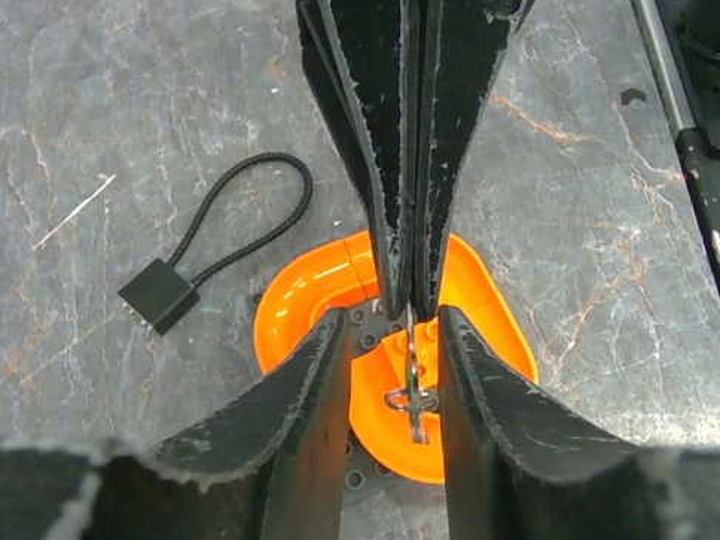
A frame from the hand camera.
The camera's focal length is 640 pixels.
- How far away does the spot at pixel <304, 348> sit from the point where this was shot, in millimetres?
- It's roughly 118 millimetres from the lens.
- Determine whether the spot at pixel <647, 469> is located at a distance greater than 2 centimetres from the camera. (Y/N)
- Y.
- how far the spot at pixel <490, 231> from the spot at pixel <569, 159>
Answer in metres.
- They're about 0.074 metres apart.
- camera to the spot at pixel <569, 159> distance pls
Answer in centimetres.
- Looks like 40.1 centimetres.
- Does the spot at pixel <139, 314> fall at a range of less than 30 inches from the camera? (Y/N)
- Y.
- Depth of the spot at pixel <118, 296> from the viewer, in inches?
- Around 15.5 inches.
